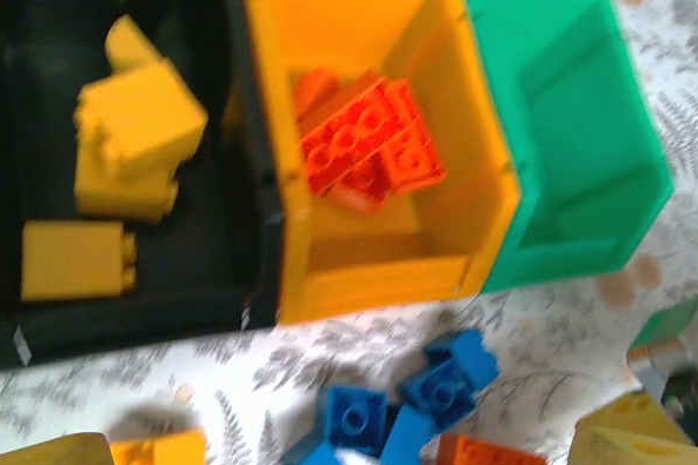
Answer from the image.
Question: Is a right pan the correct fix for the black bin at [128, 321] being off-centre?
Answer: no

Question: If the right side of the image is trimmed away right up to the gripper, is the yellow bricks removed?
Answer: no

Question: Is the pixel column number of the green bin at [563, 154] higher than that of the image's centre column?
Answer: yes

